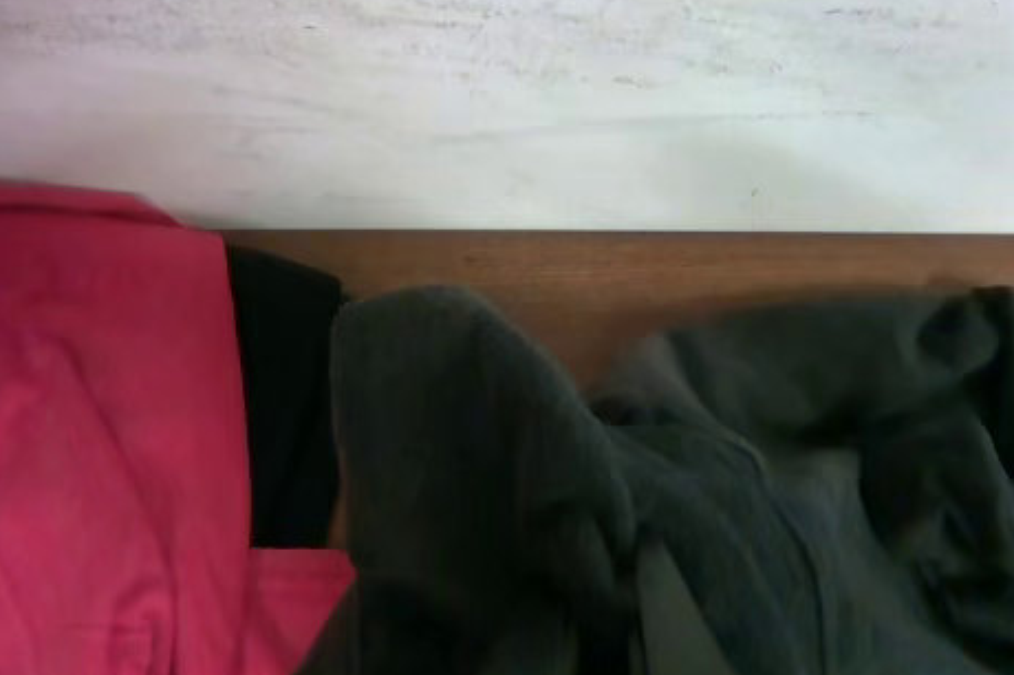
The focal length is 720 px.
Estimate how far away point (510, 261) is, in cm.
35.3
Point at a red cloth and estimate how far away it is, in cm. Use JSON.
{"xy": [93, 596], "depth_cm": 23.9}
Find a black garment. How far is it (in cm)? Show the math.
Pixel: (285, 292)
Edge pixels: (283, 259), (308, 546)
Span in the image = sqrt((308 - 283)^2 + (546 - 259)^2) = 288 px
Actual span: about 12.7 cm
Depth = focal length * actual span / span in the image = 720 * 12.7 / 288 = 31.8 cm
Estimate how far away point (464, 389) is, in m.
0.11
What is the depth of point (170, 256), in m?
0.30
